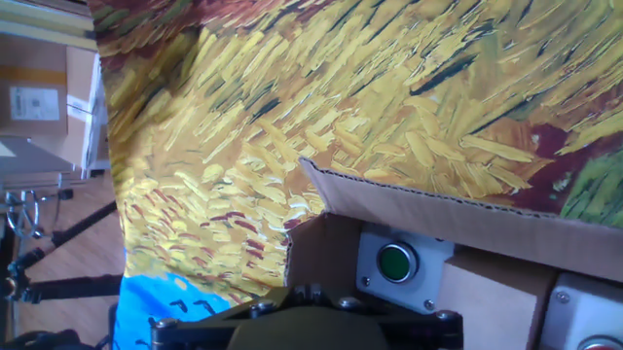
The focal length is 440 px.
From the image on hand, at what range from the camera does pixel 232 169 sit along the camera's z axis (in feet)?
1.72

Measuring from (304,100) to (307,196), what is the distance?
0.335 ft

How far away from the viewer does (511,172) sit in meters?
0.36

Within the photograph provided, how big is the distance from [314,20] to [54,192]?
2365 mm

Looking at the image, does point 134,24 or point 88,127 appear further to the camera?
point 88,127

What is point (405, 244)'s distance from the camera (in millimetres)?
323

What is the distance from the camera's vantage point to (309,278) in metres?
0.29

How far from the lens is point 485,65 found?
366 mm

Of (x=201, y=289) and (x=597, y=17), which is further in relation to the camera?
(x=201, y=289)

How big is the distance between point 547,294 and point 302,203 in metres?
0.26

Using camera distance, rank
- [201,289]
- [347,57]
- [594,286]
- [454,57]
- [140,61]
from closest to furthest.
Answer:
[594,286], [454,57], [347,57], [140,61], [201,289]

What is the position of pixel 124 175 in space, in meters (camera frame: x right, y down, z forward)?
(-0.274, 0.007, 0.636)

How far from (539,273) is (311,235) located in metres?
0.15

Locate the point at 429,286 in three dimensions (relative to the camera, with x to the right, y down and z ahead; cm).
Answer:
(8.3, 8.3, 31.7)

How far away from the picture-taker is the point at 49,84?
1.53 m

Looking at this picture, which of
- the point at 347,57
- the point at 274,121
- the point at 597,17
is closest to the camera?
the point at 597,17

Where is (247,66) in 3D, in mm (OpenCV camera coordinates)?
(-76, -119, 503)

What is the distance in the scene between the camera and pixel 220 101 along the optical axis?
528 millimetres

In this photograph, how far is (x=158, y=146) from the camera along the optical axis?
0.59 meters

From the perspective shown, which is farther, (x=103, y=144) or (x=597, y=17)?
(x=103, y=144)

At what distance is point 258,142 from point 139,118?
201 millimetres

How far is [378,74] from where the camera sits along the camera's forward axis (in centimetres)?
41.8

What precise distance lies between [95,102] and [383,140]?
4.171 ft
